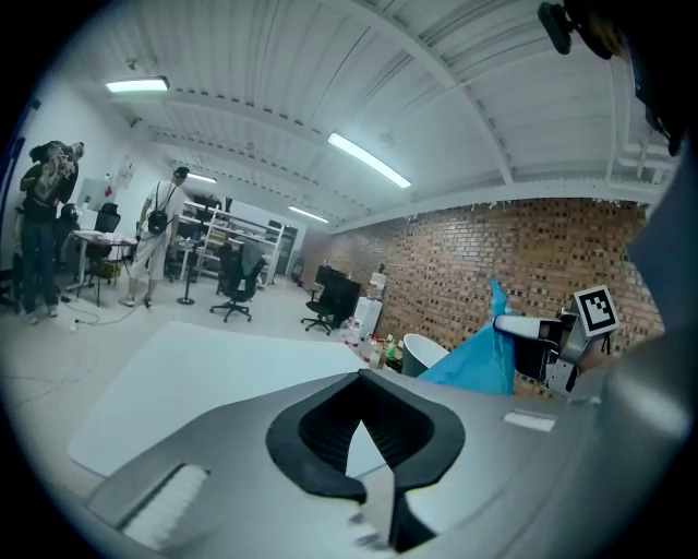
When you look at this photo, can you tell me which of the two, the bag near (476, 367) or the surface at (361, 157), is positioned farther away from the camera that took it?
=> the surface at (361, 157)
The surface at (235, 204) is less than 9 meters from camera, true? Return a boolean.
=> true
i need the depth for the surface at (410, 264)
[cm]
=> roughly 239.7 centimeters
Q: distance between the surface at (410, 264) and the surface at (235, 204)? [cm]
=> roughly 587.3 centimeters
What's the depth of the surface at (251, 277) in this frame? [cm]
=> roughly 208.6 centimeters
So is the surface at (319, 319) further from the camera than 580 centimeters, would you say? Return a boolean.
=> false
